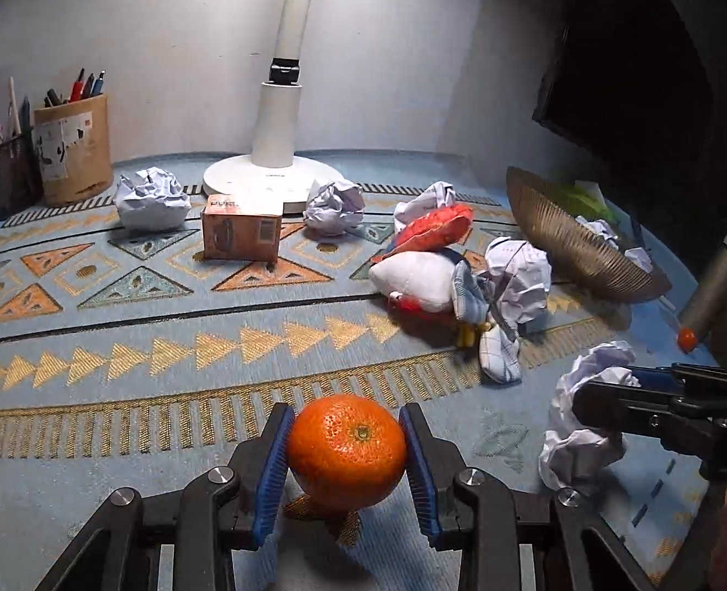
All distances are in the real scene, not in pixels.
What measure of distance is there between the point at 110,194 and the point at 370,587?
1.397 ft

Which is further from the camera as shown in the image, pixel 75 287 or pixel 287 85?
pixel 287 85

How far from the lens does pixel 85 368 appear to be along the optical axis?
0.137m

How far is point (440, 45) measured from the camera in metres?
0.386

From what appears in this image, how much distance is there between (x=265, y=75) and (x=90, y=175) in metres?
0.244

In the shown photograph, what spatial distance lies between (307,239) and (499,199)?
389mm

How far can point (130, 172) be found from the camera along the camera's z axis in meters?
0.338

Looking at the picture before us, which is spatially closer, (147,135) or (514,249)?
(514,249)

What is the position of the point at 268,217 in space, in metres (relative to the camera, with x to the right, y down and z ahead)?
(-0.064, -0.055, 0.222)

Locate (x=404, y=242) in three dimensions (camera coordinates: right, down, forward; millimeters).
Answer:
(31, -40, 251)

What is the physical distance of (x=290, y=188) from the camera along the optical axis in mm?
323

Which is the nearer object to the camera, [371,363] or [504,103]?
[371,363]

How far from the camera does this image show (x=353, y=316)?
0.220 metres

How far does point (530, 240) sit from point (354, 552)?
33.8cm

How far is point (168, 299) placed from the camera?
194mm

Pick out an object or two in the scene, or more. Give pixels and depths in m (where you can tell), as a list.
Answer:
- small orange box (241, 231): 0.225 m
- dark monitor (622, 69)
- paper ball (580, 453): 0.123 m
- blue patterned cloth (129, 354): 0.154 m

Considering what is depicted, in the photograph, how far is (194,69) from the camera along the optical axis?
30.9 centimetres

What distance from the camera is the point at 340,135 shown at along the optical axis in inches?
17.48
